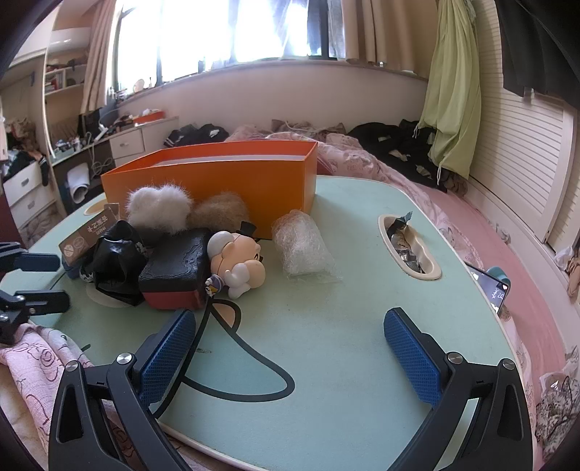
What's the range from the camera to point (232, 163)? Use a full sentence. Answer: From the lens, point (232, 163) is about 15.2 centimeters away.
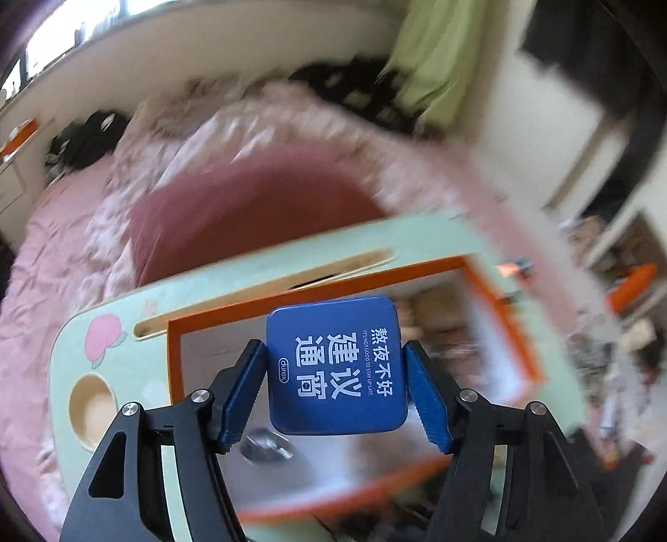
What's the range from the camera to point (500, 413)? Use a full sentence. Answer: From the lens, point (500, 413) is about 6.4 centimeters away.
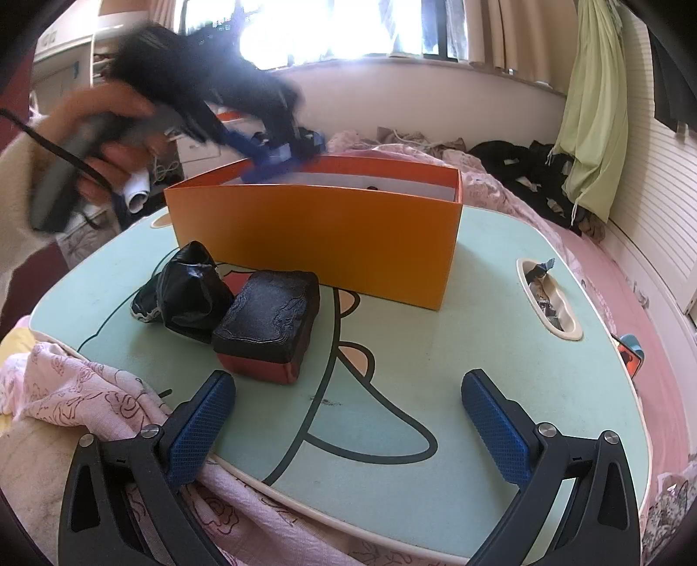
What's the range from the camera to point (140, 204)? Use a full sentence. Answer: From the lens, point (140, 204) is about 126.2 centimeters away.
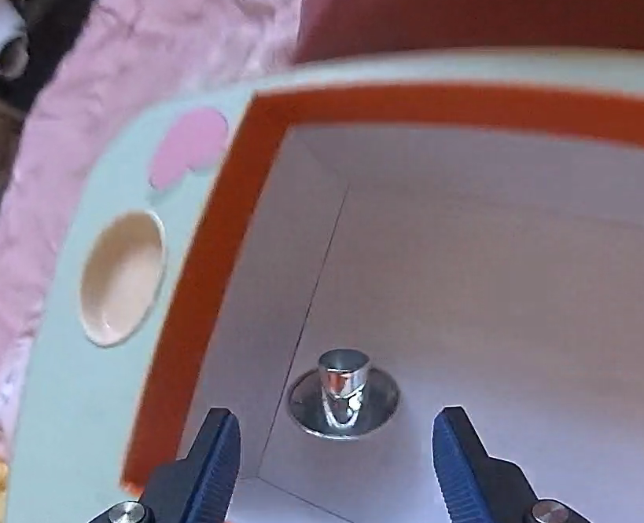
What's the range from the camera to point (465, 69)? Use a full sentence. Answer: From the lens, point (465, 69) is about 18.1 centimeters away.
